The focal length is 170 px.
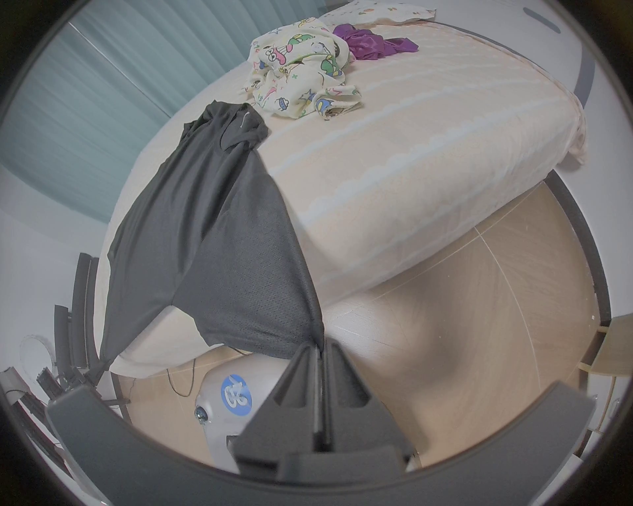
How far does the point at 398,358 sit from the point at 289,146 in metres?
0.58

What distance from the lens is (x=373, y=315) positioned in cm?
48.8

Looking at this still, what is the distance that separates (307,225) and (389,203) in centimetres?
7.7

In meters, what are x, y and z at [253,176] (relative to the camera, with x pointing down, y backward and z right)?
(-0.084, -0.170, -0.069)

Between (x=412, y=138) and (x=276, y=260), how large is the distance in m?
0.18

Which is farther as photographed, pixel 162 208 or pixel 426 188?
pixel 162 208

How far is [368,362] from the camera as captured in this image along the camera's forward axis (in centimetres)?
45.5

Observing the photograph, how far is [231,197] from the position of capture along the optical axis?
0.580 ft

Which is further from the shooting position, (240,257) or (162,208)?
(162,208)

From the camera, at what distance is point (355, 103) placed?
16.8cm

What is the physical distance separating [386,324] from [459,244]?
1.155 ft

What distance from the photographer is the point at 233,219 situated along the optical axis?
0.523 ft

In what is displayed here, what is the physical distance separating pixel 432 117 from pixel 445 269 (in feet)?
1.51

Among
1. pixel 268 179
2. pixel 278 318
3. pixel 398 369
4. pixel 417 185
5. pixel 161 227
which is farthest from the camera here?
pixel 398 369

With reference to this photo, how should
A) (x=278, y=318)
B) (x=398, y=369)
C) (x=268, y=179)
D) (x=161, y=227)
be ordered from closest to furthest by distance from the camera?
(x=278, y=318)
(x=268, y=179)
(x=161, y=227)
(x=398, y=369)

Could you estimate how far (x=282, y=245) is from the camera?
5.20 inches

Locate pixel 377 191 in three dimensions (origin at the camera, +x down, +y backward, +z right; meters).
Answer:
(-0.056, -0.143, 0.055)

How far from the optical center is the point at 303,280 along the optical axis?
0.386 ft

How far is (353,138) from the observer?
0.16 m

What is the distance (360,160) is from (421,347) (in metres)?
0.53

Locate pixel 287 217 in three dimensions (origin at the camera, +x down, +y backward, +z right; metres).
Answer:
(-0.031, -0.141, -0.024)

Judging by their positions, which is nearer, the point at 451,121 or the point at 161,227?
the point at 451,121

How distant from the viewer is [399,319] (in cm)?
46.1
